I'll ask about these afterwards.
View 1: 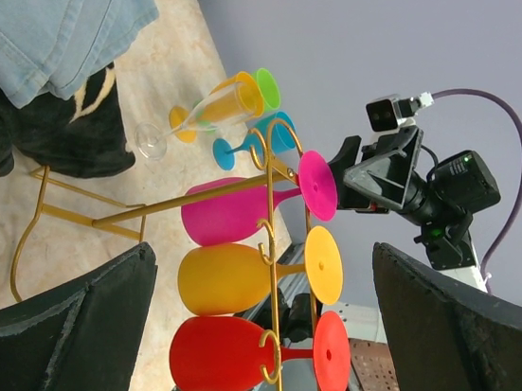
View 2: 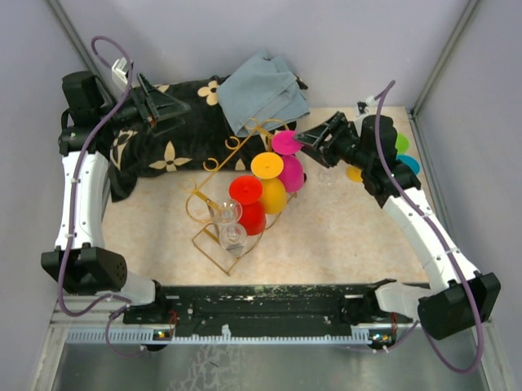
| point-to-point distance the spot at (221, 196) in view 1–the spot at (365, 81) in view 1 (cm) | 57.7 |
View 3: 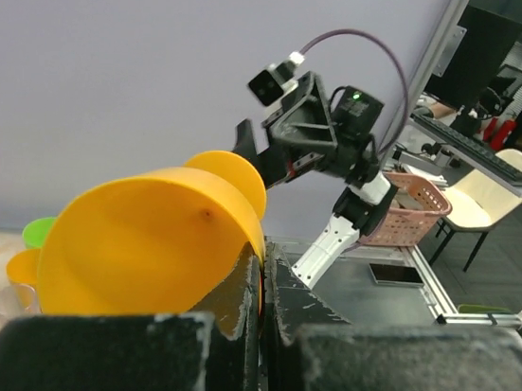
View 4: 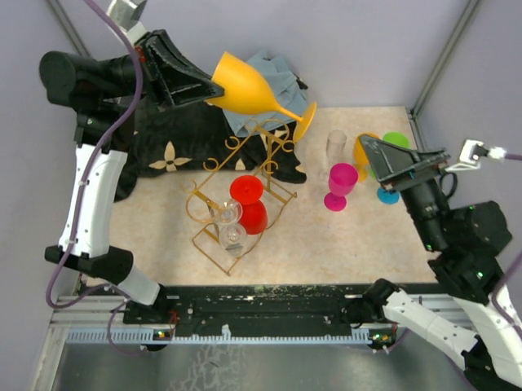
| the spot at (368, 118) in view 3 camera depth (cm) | 48.4 |
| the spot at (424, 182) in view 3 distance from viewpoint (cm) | 119.4 |
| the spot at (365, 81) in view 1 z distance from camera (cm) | 85.0 |
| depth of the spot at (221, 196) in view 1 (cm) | 42.2 |
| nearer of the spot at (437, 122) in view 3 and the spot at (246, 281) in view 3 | spot at (246, 281) in view 3 |
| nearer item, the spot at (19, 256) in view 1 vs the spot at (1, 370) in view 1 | spot at (1, 370) in view 1 |
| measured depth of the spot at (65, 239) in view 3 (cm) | 13.3 |
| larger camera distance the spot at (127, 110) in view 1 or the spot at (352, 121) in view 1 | spot at (352, 121) in view 1 |
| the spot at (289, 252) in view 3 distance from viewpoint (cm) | 104.7 |
